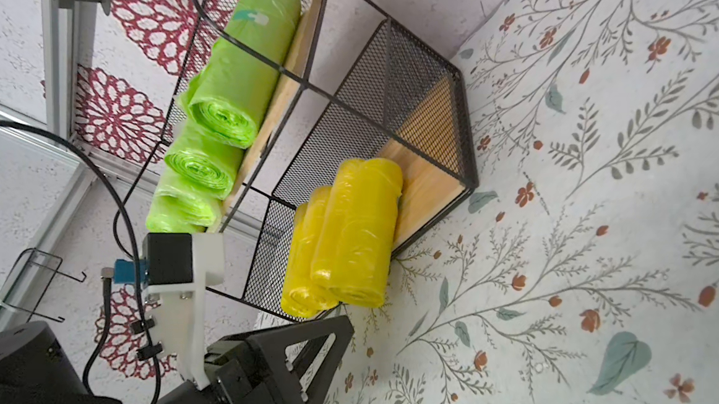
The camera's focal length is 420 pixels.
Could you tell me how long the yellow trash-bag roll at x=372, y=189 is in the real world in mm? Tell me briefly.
It comes to about 132 mm.

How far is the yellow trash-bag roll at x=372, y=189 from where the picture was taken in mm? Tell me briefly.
The depth is 395 mm.

